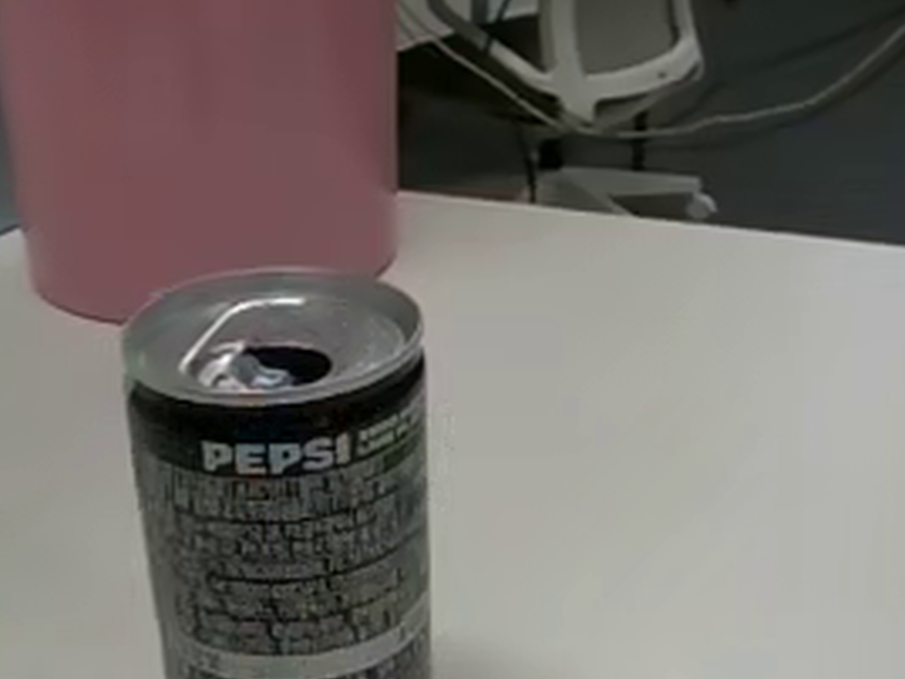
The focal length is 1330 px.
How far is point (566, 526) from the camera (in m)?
0.351
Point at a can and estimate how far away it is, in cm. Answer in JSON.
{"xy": [277, 458], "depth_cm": 20.8}
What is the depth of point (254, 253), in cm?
47.6
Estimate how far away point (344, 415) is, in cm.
20.9
